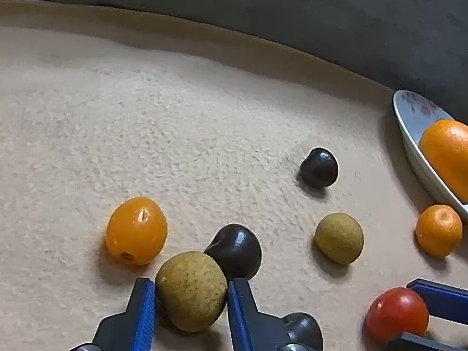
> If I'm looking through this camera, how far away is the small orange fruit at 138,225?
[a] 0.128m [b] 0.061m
[a] 0.128m
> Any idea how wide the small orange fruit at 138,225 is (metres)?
0.023m
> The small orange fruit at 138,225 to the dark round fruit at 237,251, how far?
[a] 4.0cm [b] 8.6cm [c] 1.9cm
[a] 4.0cm
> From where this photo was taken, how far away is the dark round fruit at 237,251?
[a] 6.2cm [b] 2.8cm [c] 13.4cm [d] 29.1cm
[c] 13.4cm
